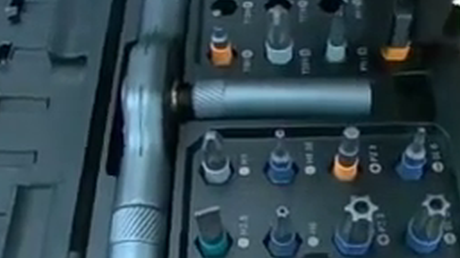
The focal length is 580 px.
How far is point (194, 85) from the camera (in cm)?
15.3
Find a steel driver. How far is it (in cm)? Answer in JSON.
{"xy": [138, 183], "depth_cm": 13.8}
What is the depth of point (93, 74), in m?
0.162
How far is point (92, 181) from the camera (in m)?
0.150
